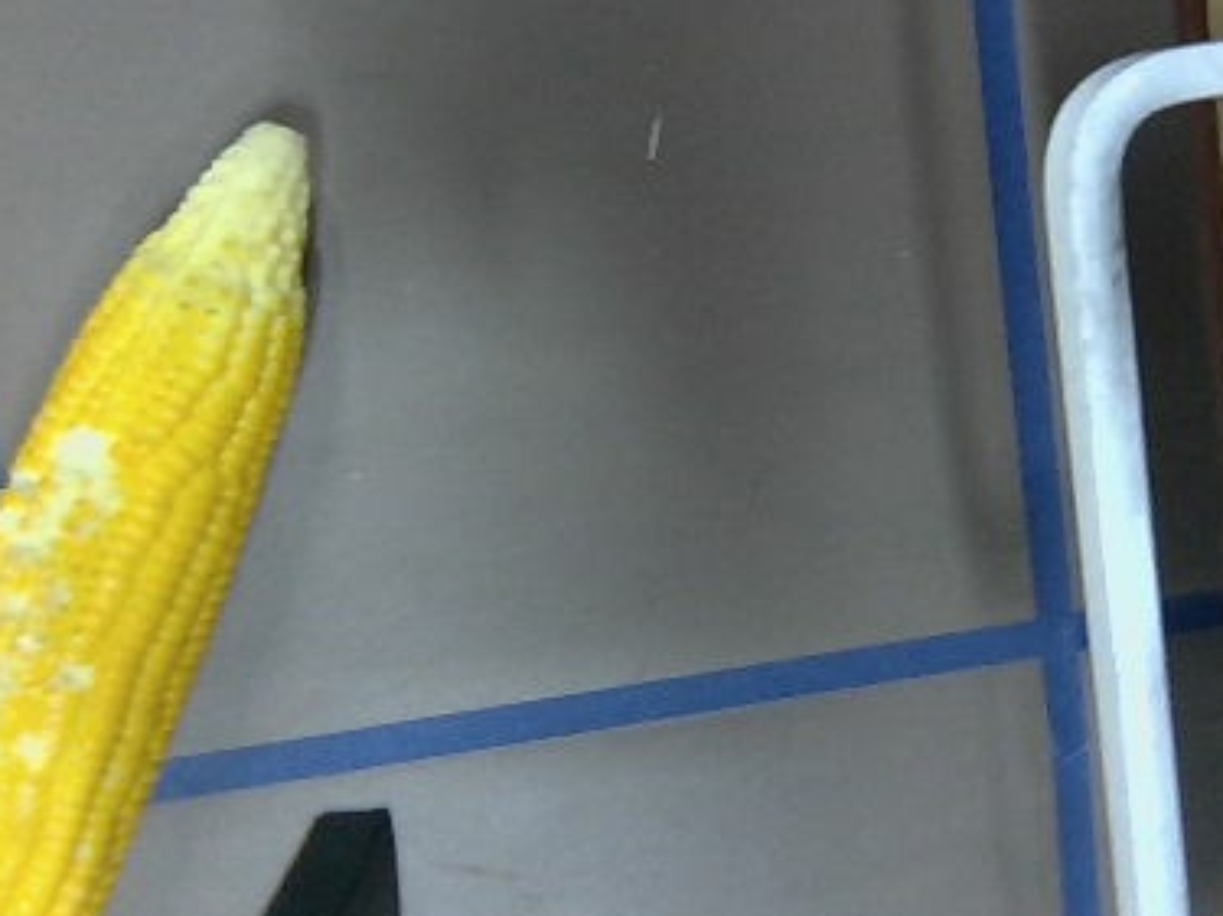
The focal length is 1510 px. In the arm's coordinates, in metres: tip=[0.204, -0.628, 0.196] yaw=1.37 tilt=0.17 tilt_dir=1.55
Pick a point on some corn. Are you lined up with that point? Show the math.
Corn: pixel (14, 783)
Spot straight below the gripper: (650, 472)
Gap right in the image ≈ -0.130 m
Gap up in the image ≈ -0.044 m
Image right, in the arm's axes = (cos(yaw), sin(yaw)) = (cos(1.37), sin(1.37)) = (0.199, 0.980)
Image up, in the arm's axes = (-sin(yaw), cos(yaw)) = (-0.980, 0.199)
Move = gap right * image right + gap up * image up = -0.130 * (0.199, 0.980) + (-0.044) * (-0.980, 0.199) = (0.017, -0.136) m
Goal = tip + move = (0.204, -0.628) + (0.017, -0.136) = (0.221, -0.764) m
Length of the move = sqrt(0.017^2 + (-0.136)^2) = 0.137 m
Lined up (within 0.02 m)? 0.137 >= 0.02, so no
